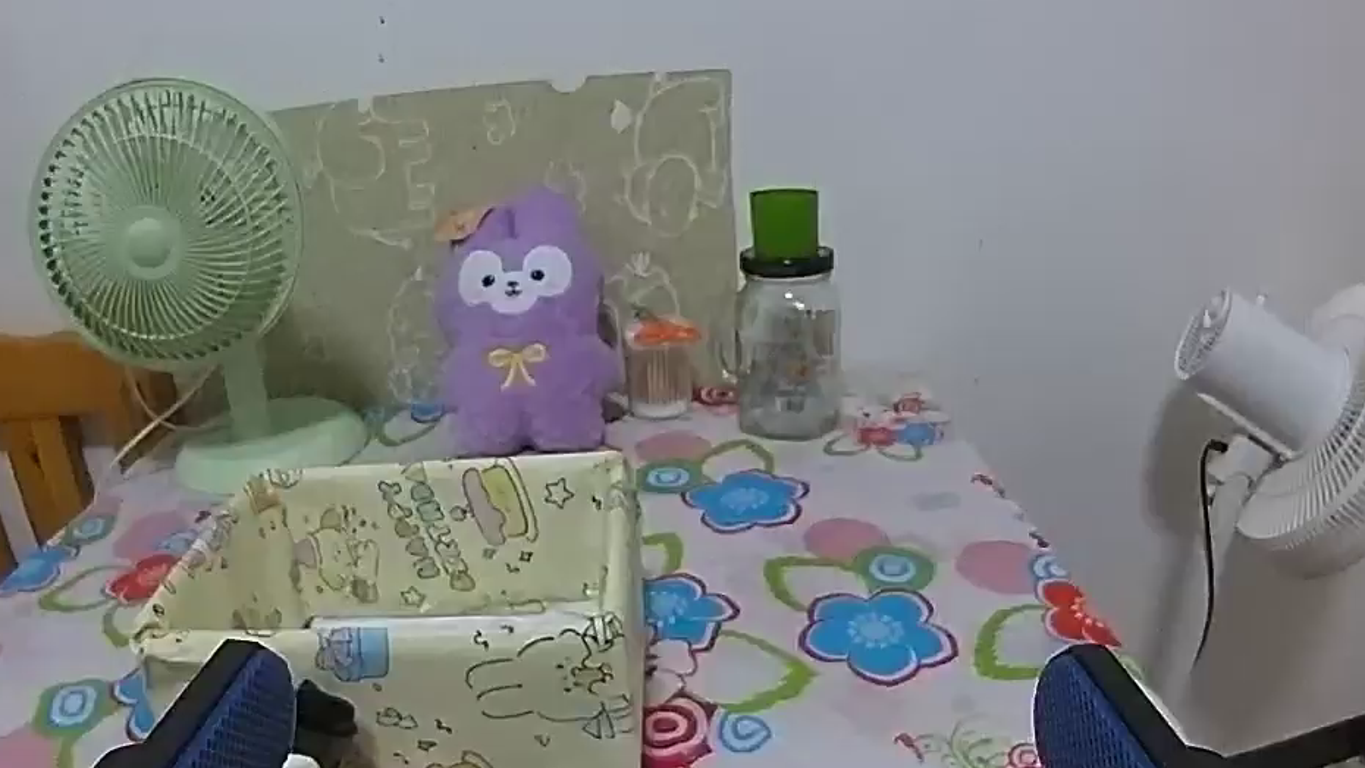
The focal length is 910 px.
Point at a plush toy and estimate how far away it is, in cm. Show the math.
Pixel: (526, 372)
Edges: (438, 327), (598, 315)
Apparent size = sqrt((598 - 438)**2 + (327 - 315)**2) = 160 px
Actual size ~ 13.0 cm
Depth = focal length * actual size / apparent size = 910 * 13.0 / 160 = 73.9 cm
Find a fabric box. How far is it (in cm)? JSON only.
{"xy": [502, 676], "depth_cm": 30.2}
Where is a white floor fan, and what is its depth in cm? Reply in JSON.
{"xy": [1342, 411], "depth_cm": 62.4}
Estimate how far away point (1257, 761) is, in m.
1.047
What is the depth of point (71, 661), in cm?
43.2
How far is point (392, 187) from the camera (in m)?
0.765
